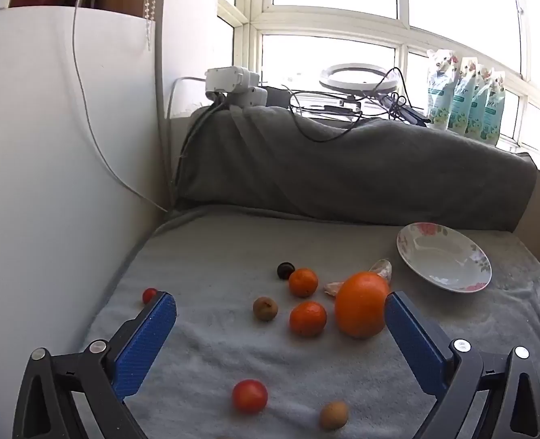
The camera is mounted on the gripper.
Question: What's the depth of the point at [121, 352] in this frame? Measure in inches. Leave out the unit.
Answer: 2.5

Question: How much distance separates the camera from the grey towel at [213, 361]? Measure in inches. Leave out the unit.
Answer: 8.6

Question: How much distance separates the camera from the point at [434, 111]? Measure in inches. Leave out the unit.
Answer: 19.1

Question: between the point at [276, 114] and the point at [314, 384] which is further from camera
Answer: point at [276, 114]

Question: Estimate depth: the point at [184, 404]. Measure in inches. Leave out the unit.
Answer: 6.8

Question: distance from camera to the point at [468, 142]? Measure in inches. Leave out the unit.
Answer: 13.7

Question: Give me the range from the camera to the point at [417, 103]. Measure in inches. Leave out the unit.
Answer: 38.5

